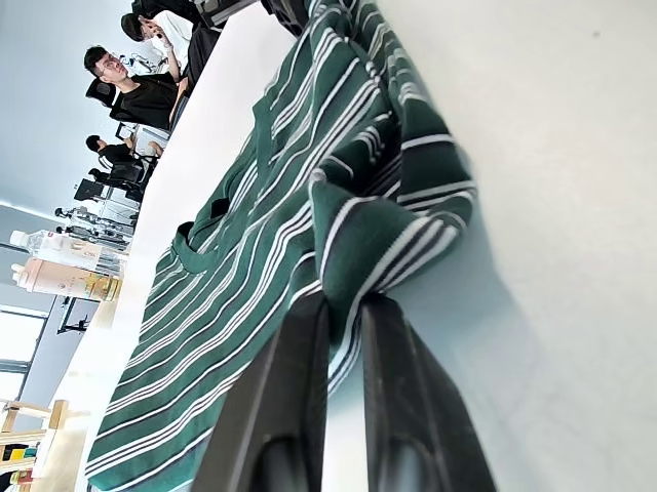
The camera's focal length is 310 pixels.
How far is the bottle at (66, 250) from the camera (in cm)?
64.2
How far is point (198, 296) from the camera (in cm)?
24.7
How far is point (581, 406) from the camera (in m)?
0.06
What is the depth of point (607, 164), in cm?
7.2
